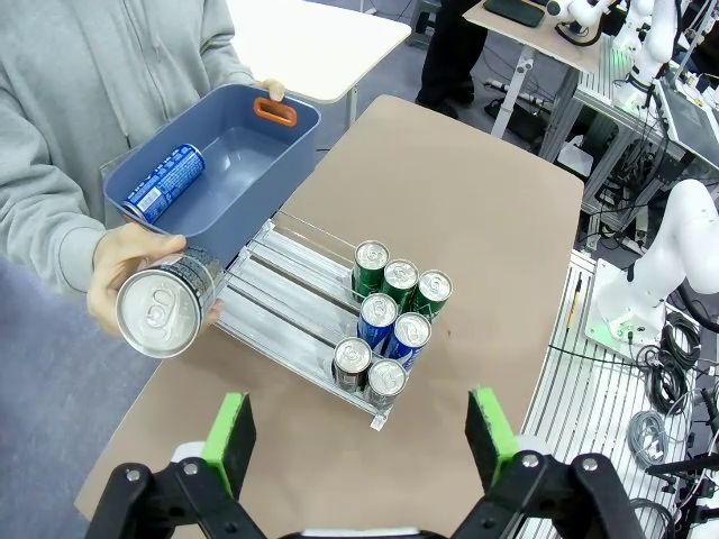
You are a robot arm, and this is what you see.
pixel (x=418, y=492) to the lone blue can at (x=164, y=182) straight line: 59.1 cm
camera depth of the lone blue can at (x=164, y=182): 50.0 cm
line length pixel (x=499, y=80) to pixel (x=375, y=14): 124.1 cm
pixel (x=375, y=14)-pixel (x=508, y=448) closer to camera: Pixel (x=508, y=448)
